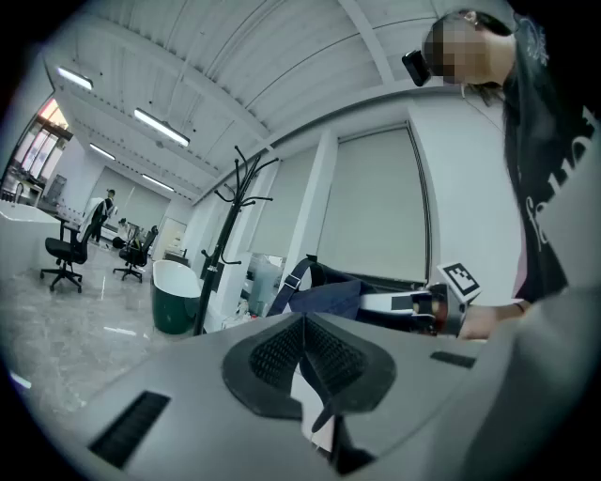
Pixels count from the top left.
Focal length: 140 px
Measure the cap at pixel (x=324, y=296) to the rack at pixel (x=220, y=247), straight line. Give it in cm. ~69.8 cm
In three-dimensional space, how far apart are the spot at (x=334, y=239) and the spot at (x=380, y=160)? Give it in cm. ~82.1 cm
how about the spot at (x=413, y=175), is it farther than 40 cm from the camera yep
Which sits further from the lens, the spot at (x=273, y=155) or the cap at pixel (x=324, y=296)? the spot at (x=273, y=155)
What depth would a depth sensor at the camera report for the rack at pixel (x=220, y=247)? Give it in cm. ~70.0 cm
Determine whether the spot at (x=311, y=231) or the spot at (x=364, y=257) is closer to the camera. the spot at (x=364, y=257)
